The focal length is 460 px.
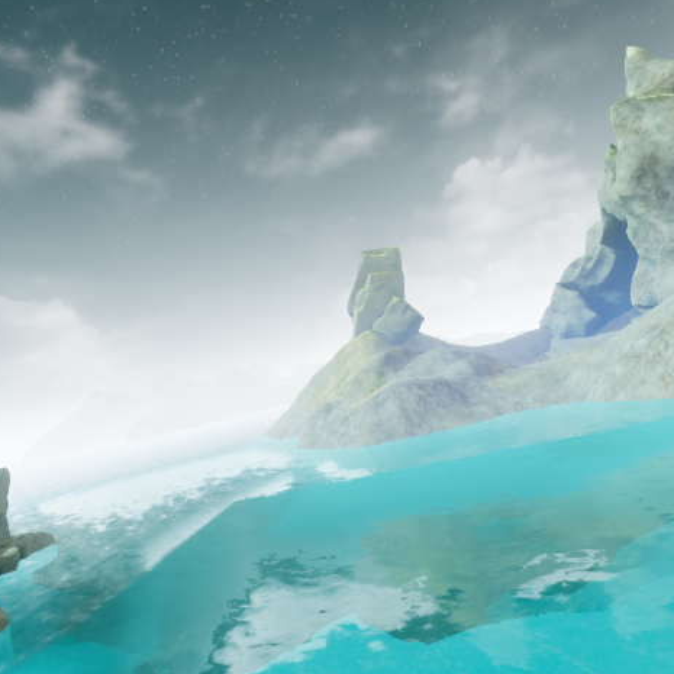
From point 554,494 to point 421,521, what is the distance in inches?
323

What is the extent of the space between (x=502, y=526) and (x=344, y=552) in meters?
9.95

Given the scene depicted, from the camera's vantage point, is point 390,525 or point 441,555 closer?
point 441,555

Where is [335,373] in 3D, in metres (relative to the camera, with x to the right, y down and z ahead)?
(-0.55, 5.58, 69.63)

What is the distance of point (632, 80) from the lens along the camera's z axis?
51948mm

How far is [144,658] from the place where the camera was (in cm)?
2054

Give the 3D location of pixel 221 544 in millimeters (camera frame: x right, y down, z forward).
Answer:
(-10483, 18577, 40327)

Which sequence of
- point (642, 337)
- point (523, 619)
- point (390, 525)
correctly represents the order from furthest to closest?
1. point (642, 337)
2. point (390, 525)
3. point (523, 619)

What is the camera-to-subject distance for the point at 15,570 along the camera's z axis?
22.8 m

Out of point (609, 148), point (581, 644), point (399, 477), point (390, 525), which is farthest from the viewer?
point (609, 148)

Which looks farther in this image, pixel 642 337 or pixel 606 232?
pixel 606 232

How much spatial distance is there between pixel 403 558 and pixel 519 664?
2124 cm

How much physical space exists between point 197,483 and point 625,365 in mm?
55289

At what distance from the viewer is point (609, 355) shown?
39233mm

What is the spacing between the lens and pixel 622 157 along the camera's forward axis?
163ft

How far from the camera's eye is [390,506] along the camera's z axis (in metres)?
33.4

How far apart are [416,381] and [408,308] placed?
2701 centimetres

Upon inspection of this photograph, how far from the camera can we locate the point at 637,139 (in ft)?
161

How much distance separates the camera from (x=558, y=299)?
66817 millimetres

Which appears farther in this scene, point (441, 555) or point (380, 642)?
point (441, 555)

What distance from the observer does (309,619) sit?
2734cm

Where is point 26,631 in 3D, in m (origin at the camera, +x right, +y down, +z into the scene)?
(-15.38, 14.61, 21.35)

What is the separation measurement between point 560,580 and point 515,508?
10204mm
